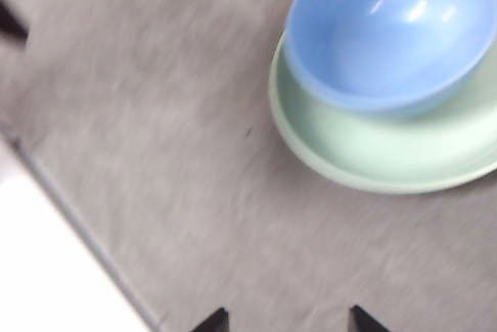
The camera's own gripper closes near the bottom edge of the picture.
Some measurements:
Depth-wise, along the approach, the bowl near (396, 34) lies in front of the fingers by 0.270 meters.
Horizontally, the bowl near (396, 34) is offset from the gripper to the right.
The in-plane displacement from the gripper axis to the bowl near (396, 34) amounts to 0.083 meters to the right and 0.070 meters up.
